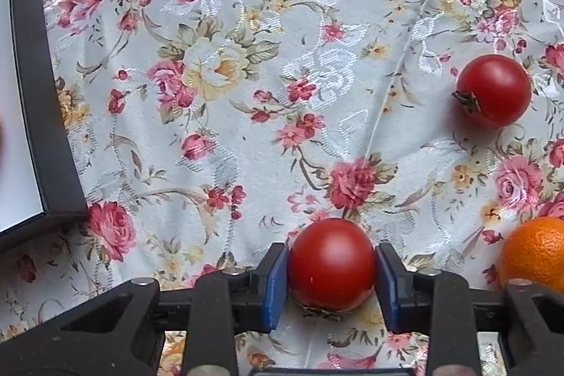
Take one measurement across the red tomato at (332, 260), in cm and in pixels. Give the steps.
Actual span ≈ 3.3 cm
Endpoints: (329, 310), (335, 218)
Apparent span = √((335 − 329)² + (310 − 218)²) = 92 px
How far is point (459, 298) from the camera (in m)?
0.09
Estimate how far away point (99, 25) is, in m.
0.18
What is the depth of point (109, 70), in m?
0.17
